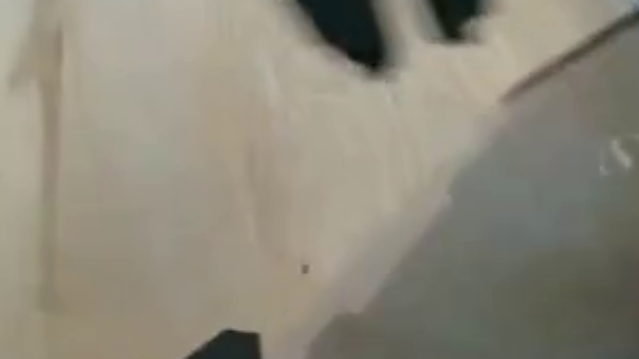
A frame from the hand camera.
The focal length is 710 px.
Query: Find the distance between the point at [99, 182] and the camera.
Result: 17.6 centimetres
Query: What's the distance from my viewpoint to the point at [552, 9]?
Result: 25.7 centimetres
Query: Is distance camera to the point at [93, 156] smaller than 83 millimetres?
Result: No
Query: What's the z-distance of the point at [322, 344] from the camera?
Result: 15.0 centimetres
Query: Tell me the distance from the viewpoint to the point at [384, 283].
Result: 16.3 centimetres
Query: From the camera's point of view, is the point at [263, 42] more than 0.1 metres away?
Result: Yes
